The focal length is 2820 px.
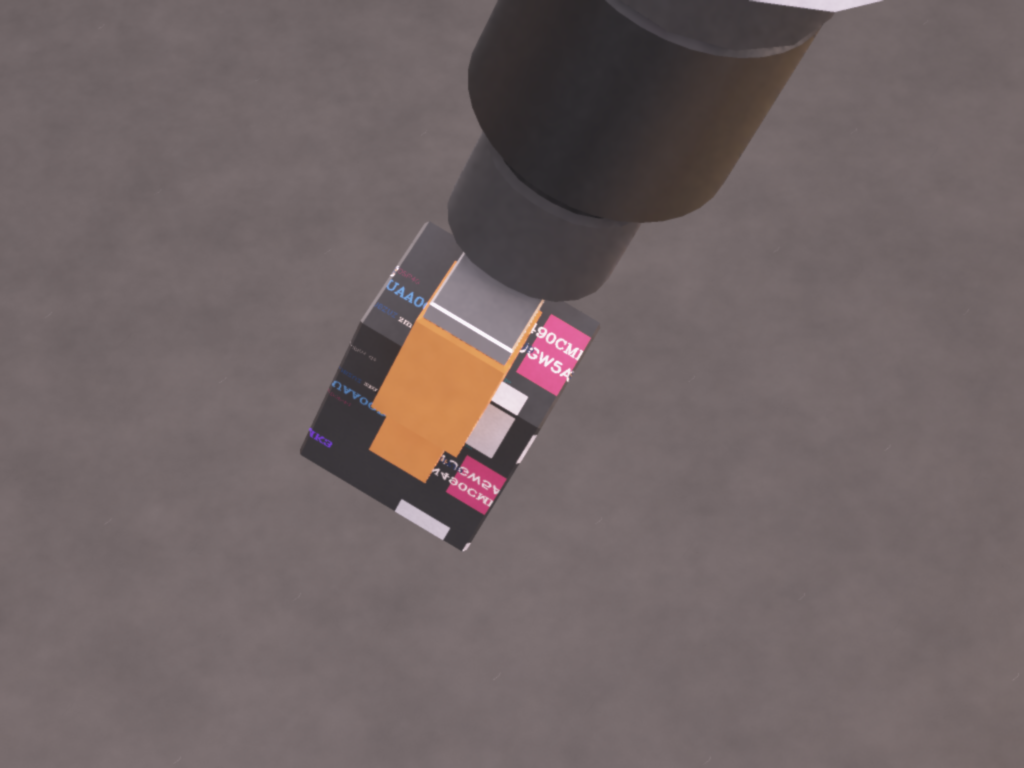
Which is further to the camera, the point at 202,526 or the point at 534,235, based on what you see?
the point at 202,526

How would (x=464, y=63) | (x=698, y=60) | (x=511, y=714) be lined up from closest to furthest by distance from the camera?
(x=698, y=60) < (x=511, y=714) < (x=464, y=63)

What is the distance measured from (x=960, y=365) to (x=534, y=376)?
147.0 cm

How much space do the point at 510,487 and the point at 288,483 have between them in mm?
163

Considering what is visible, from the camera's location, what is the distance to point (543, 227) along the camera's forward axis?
64.0 cm

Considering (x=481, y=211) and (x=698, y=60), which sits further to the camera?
(x=481, y=211)

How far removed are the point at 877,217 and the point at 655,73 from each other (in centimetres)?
167.8

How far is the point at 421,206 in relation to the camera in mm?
2273

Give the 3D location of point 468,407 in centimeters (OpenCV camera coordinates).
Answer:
(-1.0, 0.6, 66.5)

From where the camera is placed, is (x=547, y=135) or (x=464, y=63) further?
(x=464, y=63)

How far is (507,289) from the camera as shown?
0.658 m

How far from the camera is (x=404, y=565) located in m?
2.010

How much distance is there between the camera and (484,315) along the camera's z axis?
0.651m

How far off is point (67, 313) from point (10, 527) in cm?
22.1

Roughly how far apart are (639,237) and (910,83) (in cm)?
29.8

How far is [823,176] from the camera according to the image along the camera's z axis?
2289 millimetres

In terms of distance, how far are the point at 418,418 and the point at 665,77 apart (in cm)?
11.9

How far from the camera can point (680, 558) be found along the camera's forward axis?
6.594ft

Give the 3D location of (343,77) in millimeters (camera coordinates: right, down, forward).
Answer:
(-143, -259, 2388)

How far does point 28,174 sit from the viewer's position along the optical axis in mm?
2309

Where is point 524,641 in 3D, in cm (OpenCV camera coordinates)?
(0.9, 17.9, 196.0)

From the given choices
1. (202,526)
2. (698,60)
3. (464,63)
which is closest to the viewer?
(698,60)

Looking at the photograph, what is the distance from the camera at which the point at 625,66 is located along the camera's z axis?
1.966 feet
